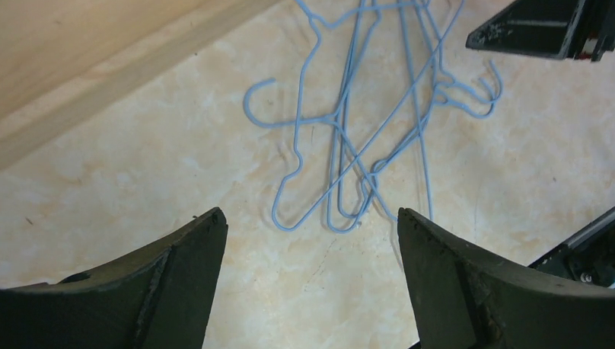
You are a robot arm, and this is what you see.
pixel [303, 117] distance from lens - 0.388 meters
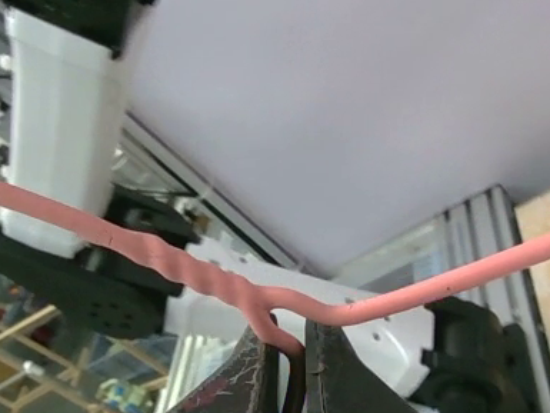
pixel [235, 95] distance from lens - 0.707 meters
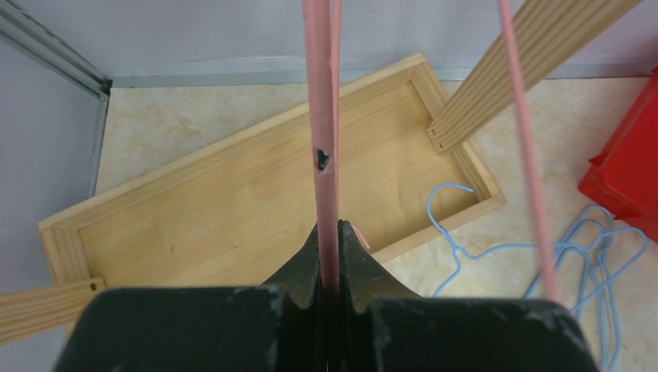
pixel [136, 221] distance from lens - 0.482 meters
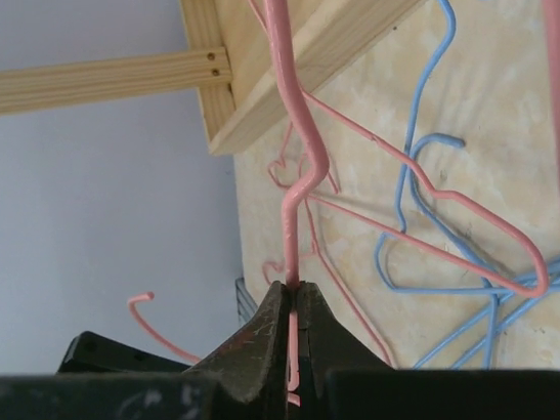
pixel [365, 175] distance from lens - 0.357 meters
